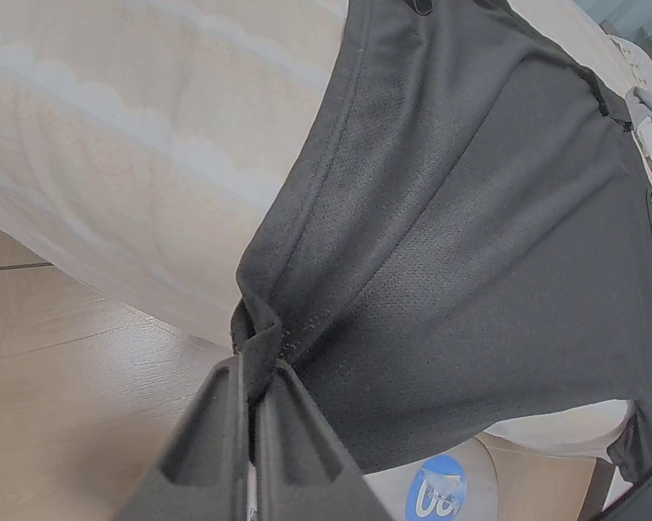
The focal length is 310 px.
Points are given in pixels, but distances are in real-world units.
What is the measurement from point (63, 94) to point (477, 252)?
22.3 cm

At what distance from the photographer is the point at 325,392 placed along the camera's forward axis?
0.445 ft

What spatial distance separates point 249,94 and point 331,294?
0.10 meters

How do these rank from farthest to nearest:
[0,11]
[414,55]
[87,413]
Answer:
[87,413] → [414,55] → [0,11]

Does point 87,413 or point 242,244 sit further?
point 87,413

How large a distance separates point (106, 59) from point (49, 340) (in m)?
0.49

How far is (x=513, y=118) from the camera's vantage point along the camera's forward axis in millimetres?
208

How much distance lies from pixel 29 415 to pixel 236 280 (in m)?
0.53

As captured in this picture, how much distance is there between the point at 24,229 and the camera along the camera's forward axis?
16.4cm

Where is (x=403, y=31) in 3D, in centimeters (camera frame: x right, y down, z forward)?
(6.3, -15.6, 18.6)

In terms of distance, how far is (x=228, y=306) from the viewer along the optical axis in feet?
0.51

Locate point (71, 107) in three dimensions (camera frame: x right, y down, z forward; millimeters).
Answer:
(-108, -64, 94)

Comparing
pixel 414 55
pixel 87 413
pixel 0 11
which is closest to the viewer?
pixel 0 11

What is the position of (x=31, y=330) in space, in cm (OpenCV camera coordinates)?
(-45.5, 13.8, 35.9)

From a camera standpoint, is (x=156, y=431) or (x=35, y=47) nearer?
(x=35, y=47)

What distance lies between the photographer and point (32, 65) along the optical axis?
84 millimetres

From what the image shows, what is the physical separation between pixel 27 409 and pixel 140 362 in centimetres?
21.2

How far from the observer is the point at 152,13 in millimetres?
114

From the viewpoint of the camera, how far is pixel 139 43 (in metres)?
0.11

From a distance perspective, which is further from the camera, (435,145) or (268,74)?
(435,145)

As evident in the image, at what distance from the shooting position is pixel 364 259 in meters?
0.14

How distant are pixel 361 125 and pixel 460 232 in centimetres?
7.8

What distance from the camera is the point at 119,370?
41.9 centimetres
